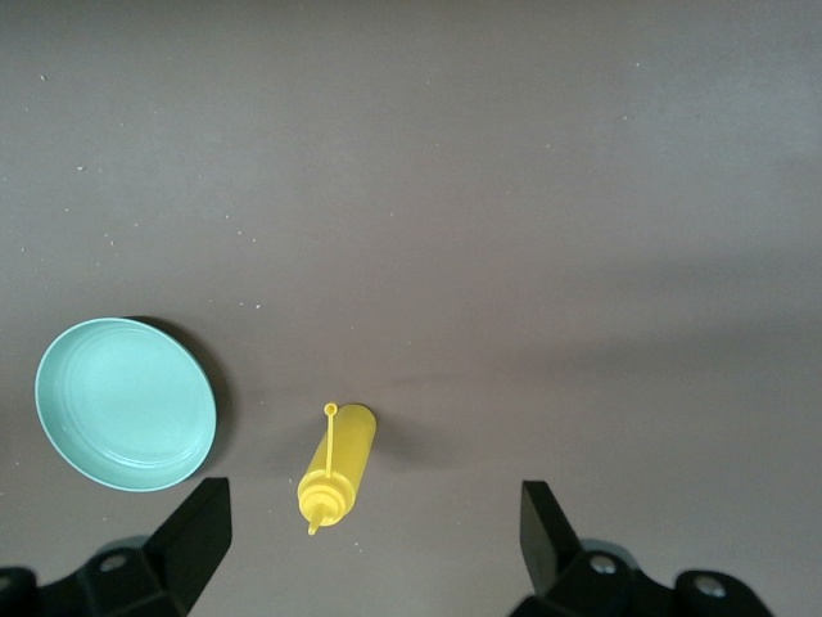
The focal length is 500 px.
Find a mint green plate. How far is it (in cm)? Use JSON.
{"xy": [126, 410], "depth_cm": 55.0}
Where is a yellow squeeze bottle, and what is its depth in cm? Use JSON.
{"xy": [329, 485], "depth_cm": 26.6}
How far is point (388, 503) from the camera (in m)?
0.557
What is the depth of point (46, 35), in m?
0.474
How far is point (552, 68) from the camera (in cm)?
44.7
